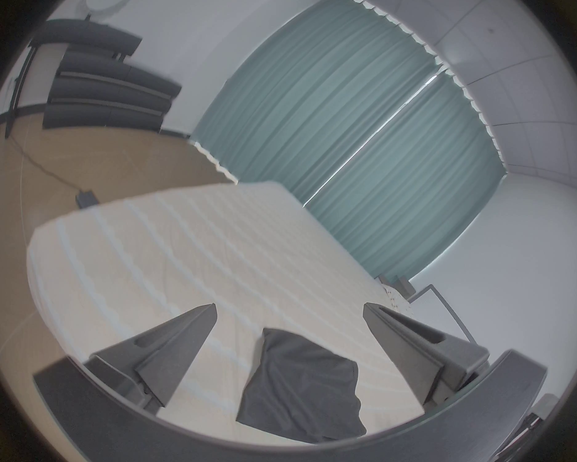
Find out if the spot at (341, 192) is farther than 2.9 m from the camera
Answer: No.
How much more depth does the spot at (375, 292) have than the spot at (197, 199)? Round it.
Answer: 0.73 m.
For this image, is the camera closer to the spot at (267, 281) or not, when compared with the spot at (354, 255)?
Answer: Yes.
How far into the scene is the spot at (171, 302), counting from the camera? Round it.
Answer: 0.21 m.
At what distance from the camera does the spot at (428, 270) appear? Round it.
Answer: 1.59 m.
